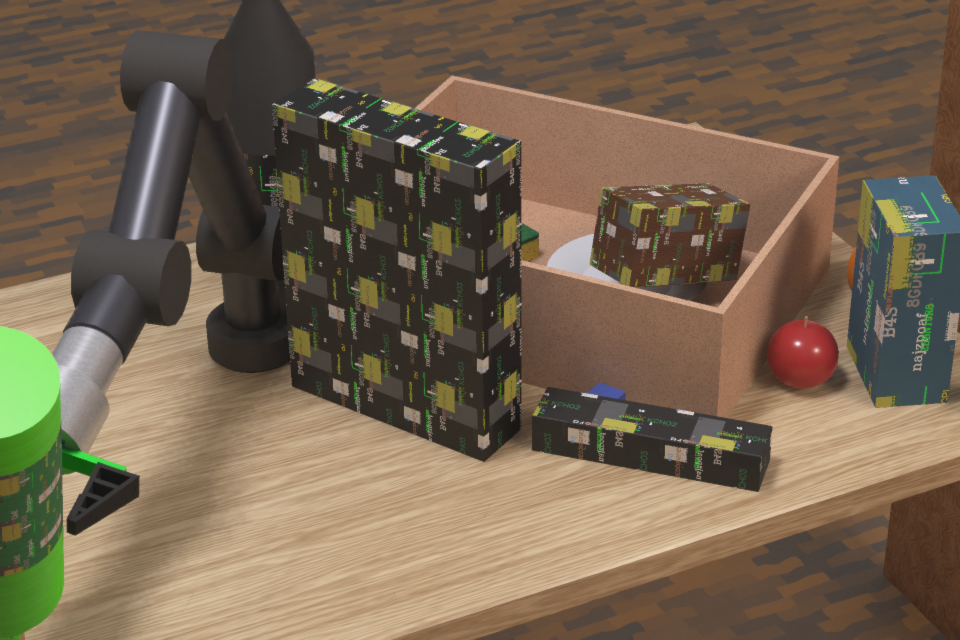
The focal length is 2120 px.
Depth estimate for the point at (755, 154), please.
a. 6.5 ft b. 3.1 ft
Answer: a
depth of the box near (669, 234)
a. 1.9 ft b. 3.4 ft c. 6.2 ft d. 11.2 ft
Answer: c
Distance of the point at (309, 310) from the lens?
a. 5.9 ft b. 3.4 ft c. 10.3 ft
Answer: a
Depth of the point at (551, 454) from the viewer?
a. 5.8 ft b. 2.6 ft c. 28.0 ft d. 12.7 ft
Answer: a
